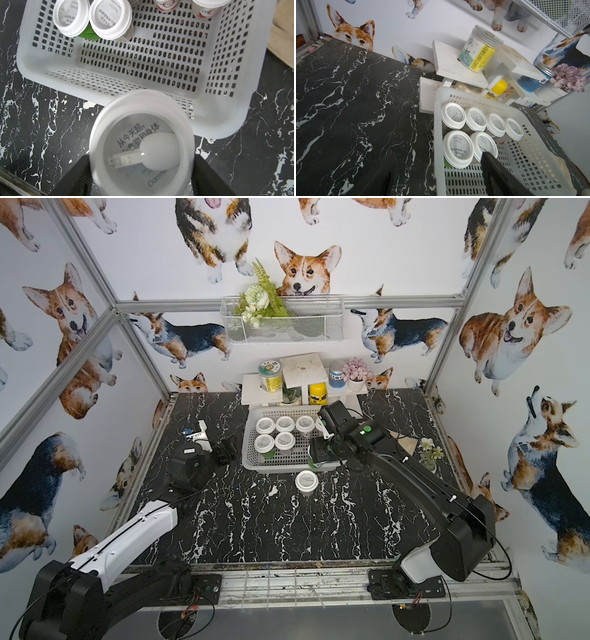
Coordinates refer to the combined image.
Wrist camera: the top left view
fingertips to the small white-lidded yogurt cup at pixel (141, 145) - 0.018 m.
